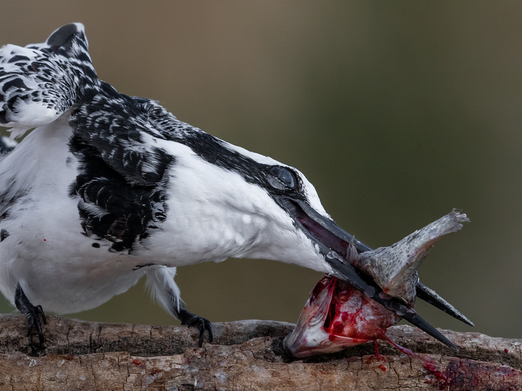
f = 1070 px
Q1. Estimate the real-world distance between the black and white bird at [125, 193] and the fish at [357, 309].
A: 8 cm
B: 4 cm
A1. A

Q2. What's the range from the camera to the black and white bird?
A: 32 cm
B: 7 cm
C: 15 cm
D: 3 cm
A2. A

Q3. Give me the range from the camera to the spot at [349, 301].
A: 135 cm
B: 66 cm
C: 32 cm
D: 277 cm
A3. C

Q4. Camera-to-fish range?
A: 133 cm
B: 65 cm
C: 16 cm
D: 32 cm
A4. D

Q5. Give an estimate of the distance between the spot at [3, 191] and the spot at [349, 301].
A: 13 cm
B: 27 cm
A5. A

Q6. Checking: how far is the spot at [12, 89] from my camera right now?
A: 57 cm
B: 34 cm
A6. B

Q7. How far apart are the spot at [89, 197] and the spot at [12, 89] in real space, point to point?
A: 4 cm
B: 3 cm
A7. A

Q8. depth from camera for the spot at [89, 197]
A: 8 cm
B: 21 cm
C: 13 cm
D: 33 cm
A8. D

